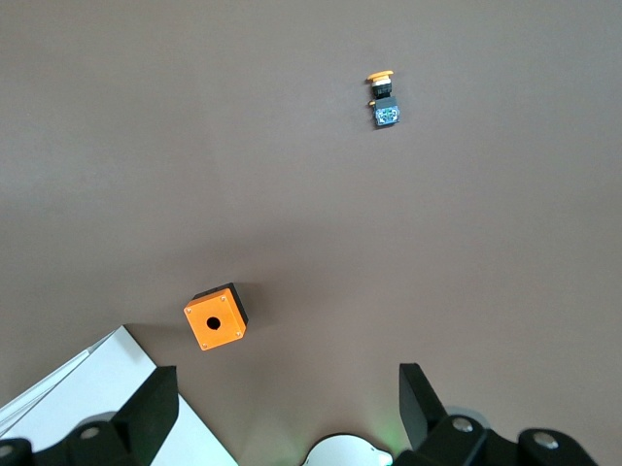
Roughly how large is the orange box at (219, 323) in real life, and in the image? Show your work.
Real size ≈ 8.8 cm
Edges: (206, 291), (227, 342)
Apparent size = √((227 - 206)² + (342 - 291)²) = 55 px
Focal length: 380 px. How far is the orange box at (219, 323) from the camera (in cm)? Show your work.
Depth = focal length · real size / apparent size = 380 · 8.8 / 55 = 60.8 cm
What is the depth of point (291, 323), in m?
0.662
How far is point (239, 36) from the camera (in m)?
0.568
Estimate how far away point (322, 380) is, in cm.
68.5
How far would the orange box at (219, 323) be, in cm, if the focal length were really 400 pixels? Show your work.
Depth = focal length · real size / apparent size = 400 · 8.8 / 55 = 64.0 cm
